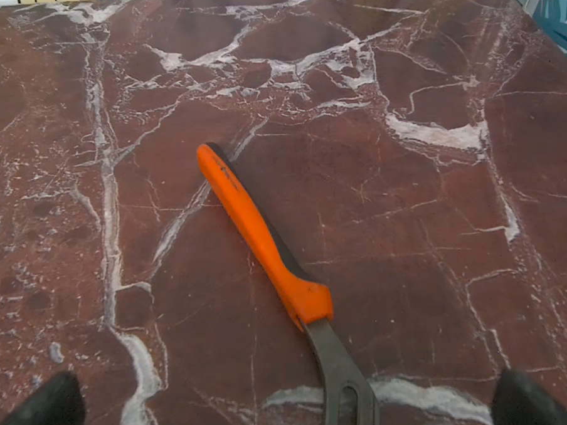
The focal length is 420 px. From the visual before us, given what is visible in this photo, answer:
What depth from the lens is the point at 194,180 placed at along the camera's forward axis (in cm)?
25.1

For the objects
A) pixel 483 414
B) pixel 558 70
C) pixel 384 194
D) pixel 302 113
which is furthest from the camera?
pixel 558 70

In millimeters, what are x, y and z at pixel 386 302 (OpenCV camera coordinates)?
(50, 39, 210)

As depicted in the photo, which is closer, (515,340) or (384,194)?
(515,340)

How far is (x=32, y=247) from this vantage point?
22.7 cm

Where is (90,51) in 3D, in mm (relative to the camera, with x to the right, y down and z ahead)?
(-152, -119, 320)

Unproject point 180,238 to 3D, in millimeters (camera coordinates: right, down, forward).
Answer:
(-55, 11, 229)

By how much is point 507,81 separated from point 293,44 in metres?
0.162

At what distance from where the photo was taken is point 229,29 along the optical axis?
1.108ft

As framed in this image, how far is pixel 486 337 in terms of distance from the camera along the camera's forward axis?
0.201 meters

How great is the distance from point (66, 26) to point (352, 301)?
1.025 ft

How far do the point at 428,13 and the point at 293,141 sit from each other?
0.188 meters

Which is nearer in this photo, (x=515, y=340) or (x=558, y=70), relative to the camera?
(x=515, y=340)

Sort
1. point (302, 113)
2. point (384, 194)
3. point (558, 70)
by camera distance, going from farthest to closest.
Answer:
point (558, 70)
point (302, 113)
point (384, 194)

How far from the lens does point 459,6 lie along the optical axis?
1.166 feet

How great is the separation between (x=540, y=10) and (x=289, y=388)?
443mm

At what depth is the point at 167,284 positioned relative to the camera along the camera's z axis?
0.216 m

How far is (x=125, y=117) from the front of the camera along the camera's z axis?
280 millimetres

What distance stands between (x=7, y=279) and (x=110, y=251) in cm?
5.0

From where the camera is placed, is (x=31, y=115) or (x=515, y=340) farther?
(x=31, y=115)

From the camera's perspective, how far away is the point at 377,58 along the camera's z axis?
0.315 meters

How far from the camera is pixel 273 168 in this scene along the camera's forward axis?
0.834 ft

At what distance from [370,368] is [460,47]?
0.810 ft
